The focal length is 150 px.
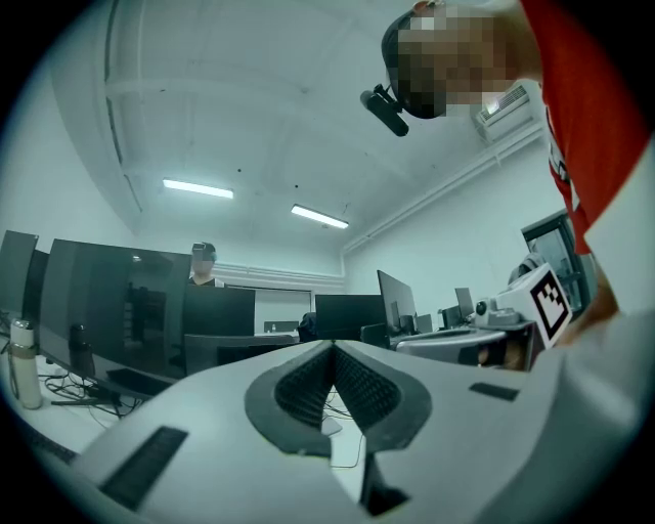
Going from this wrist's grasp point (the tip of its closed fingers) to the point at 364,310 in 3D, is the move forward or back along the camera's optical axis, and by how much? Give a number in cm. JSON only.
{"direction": "forward", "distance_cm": 93.5}

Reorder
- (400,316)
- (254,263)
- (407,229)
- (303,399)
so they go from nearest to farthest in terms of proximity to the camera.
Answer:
(303,399)
(400,316)
(407,229)
(254,263)

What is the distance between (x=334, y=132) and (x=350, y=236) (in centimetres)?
263.8

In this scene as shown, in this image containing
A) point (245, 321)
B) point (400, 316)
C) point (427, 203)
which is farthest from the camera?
point (427, 203)

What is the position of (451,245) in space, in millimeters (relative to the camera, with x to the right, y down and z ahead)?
(1867, -273, 1977)

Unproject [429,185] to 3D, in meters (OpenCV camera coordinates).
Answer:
(1.840, -1.420, 2.366)

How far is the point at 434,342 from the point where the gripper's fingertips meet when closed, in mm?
93

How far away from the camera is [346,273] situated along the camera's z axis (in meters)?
4.00

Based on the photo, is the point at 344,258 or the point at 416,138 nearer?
the point at 416,138

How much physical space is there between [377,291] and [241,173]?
11.285ft

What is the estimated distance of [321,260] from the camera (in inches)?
154.02

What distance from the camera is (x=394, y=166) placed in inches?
90.38

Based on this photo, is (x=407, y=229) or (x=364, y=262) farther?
(x=364, y=262)

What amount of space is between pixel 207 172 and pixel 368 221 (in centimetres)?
353.9

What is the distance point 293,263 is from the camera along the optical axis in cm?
352.1

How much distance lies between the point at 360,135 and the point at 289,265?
9.378ft

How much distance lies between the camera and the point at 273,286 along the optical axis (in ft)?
10.76

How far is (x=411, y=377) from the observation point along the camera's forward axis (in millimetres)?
54

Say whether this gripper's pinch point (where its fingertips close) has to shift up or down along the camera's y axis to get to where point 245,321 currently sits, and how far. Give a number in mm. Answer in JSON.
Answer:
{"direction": "down", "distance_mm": 227}

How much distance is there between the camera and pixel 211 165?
6.596ft

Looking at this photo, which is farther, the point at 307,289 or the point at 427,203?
the point at 307,289

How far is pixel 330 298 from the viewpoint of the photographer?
38.07 inches

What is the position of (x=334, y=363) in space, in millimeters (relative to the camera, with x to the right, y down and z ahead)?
(4, 75, 103)

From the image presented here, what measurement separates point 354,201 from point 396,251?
1.33 m

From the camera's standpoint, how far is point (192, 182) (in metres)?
1.68

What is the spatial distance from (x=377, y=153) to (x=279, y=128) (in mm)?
1521

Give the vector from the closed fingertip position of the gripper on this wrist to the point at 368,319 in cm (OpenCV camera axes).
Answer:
(27.3, 34.7, 91.9)
